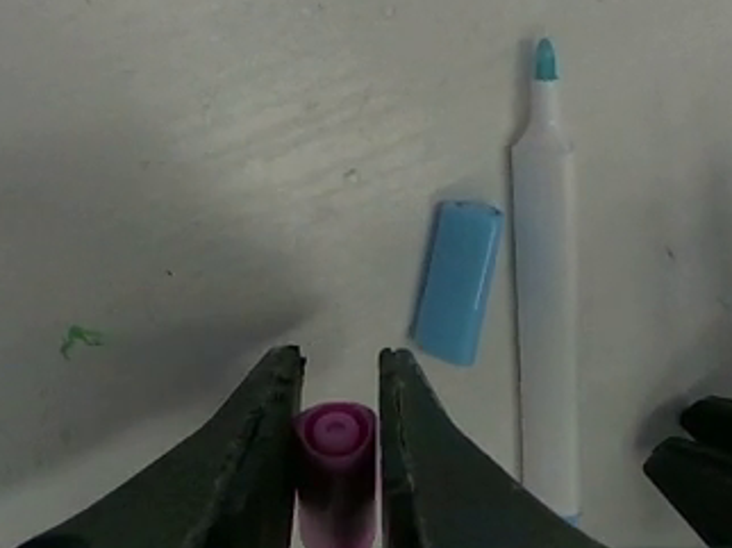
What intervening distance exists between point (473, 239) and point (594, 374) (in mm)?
58

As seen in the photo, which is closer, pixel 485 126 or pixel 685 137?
pixel 485 126

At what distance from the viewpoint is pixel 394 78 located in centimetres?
15.6

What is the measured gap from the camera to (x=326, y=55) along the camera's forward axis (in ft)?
0.489

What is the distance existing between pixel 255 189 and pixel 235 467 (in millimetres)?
68

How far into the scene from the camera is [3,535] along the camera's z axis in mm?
156

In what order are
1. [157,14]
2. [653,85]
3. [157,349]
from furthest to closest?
[653,85] > [157,349] > [157,14]

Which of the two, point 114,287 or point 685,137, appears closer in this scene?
point 114,287

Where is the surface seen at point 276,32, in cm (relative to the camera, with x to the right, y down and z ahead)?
(-1.5, -4.0, 14.4)

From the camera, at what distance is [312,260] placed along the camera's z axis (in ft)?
0.533

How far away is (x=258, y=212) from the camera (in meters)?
0.154

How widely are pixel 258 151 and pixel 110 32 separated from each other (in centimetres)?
3.1

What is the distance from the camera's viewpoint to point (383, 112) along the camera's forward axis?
157mm

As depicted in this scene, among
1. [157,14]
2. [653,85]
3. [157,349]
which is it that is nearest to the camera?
[157,14]

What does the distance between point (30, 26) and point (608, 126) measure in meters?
0.113

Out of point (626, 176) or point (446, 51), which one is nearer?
point (446, 51)

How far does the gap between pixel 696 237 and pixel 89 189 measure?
5.42 inches

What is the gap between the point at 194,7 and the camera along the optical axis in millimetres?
136

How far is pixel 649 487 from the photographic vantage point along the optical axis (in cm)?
23.0

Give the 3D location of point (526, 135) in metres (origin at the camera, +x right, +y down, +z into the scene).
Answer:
(0.031, -0.027, 0.170)

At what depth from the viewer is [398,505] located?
0.084 metres

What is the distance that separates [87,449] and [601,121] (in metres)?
0.117

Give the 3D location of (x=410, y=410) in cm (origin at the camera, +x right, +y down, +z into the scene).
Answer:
(0.5, 1.7, 11.0)
